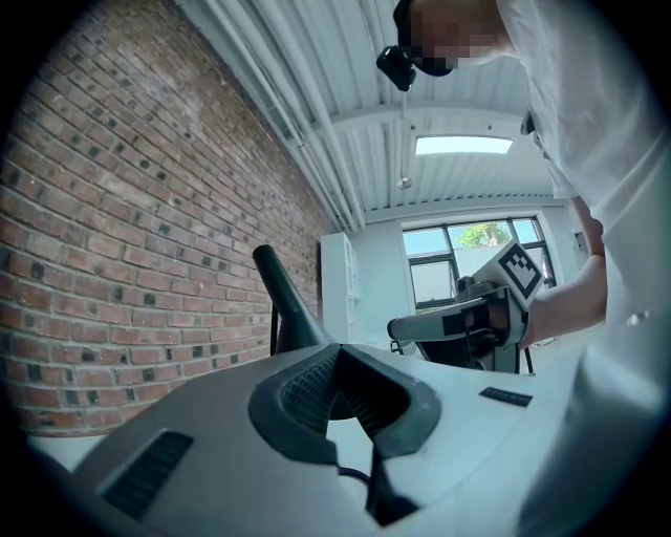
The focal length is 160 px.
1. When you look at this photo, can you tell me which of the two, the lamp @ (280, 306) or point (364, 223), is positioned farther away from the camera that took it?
point (364, 223)
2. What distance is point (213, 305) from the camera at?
about 54 cm
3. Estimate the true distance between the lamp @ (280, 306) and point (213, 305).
about 53 cm
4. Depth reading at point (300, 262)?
about 134 cm
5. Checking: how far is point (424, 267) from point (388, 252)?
about 80 cm
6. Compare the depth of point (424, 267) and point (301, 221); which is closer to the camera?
point (301, 221)
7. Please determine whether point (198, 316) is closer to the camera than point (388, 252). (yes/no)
yes
